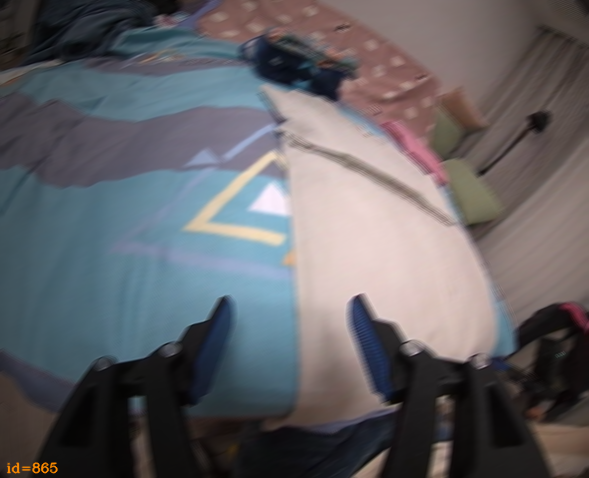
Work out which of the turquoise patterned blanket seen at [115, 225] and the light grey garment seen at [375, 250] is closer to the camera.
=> The turquoise patterned blanket.
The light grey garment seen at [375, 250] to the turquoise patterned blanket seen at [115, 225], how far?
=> 22.9 cm.
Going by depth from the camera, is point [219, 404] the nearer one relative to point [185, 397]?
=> No.
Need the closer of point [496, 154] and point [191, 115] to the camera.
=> Point [191, 115].
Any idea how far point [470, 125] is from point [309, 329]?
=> 194.0 cm.
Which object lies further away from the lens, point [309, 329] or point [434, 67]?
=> Point [434, 67].
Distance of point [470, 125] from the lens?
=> 132.2 cm.
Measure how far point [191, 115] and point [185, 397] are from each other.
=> 33.3 cm.
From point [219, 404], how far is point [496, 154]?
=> 195.2 cm.
